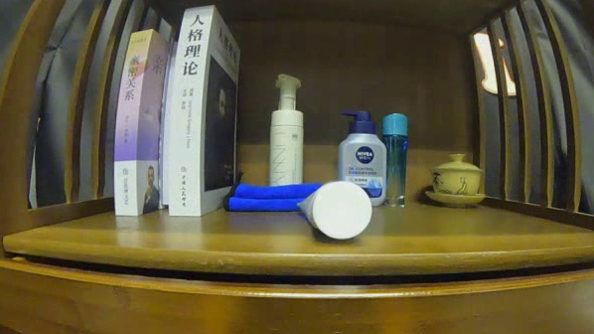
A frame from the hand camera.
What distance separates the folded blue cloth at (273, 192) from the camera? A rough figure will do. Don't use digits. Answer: three hundred forty-seven millimetres
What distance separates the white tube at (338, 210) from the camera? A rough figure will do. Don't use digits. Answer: one hundred ninety millimetres
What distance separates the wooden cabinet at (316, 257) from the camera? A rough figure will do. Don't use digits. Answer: one hundred sixty-three millimetres
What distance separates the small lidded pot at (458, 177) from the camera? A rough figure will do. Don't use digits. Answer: three hundred ninety-five millimetres
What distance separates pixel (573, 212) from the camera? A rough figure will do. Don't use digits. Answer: two hundred fifty-one millimetres
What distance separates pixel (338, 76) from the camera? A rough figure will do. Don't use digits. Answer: five hundred seventeen millimetres
